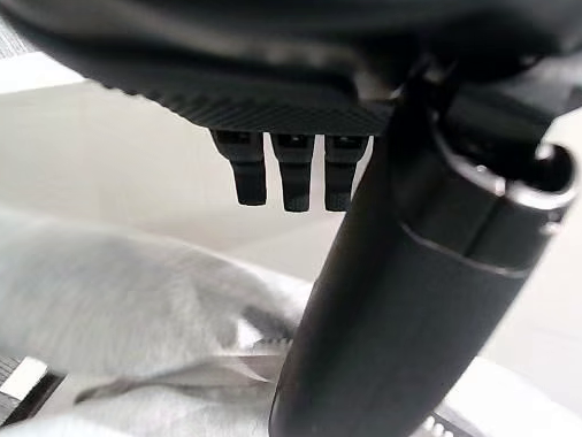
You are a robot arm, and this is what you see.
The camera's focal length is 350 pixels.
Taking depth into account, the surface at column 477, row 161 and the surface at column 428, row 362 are 37 mm apart.
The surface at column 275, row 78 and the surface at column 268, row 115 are 11 mm apart.
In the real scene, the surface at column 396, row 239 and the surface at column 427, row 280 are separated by 9 mm, point to point.
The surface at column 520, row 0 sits 43 mm from the camera.
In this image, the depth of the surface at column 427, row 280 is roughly 55 mm.
